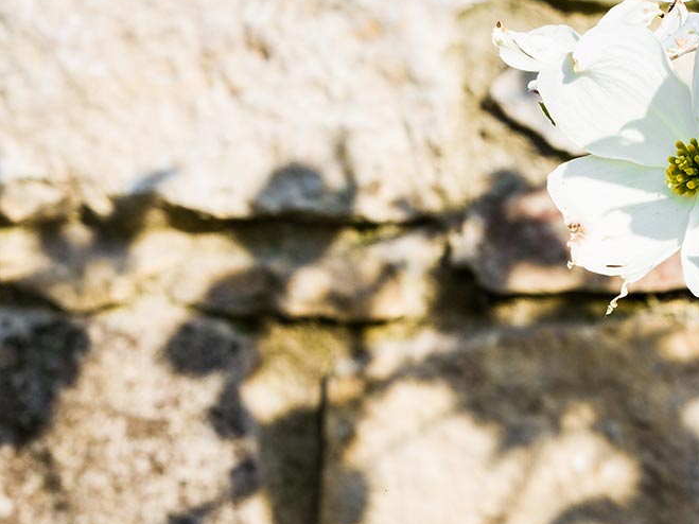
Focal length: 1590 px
**Question:** What's the 3D distance the white flower petal at [619, 97] to the spot at pixel [192, 431], in centimeters? Digits only.
**Answer:** 40.5

**Question:** What's the 3D distance the white dogwood flower at [664, 161] to the spot at pixel [296, 301], in centimeters? Digits only.
**Answer:** 36.4

**Question:** What's the 3D distance the spot at pixel [291, 34] to the spot at pixel [419, 199], in centimeters? Digits only.
**Answer:** 10.9

**Question:** What depth would a depth sensor at the camera report for the white flower petal at [619, 97], in centimeters? Digits only.
**Answer:** 49.0

